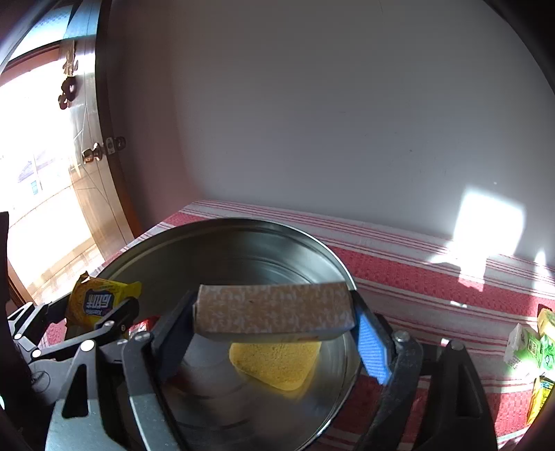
For the surface at <108, 231> and the surface at <136, 165>, how much farther from the camera is the first? 111 mm
Find the distance between the surface at <244, 339> and the camera. 96 mm
the camera and the surface at <338, 135> less than 100 mm apart? True or false? false
Is it the case that the surface at <226, 88> is closer to the camera than the surface at <240, 396>? True or false? false
The surface at <136, 165> and the surface at <244, 339>: distance? 804 mm
Find the depth of the surface at <451, 267>. 226 mm
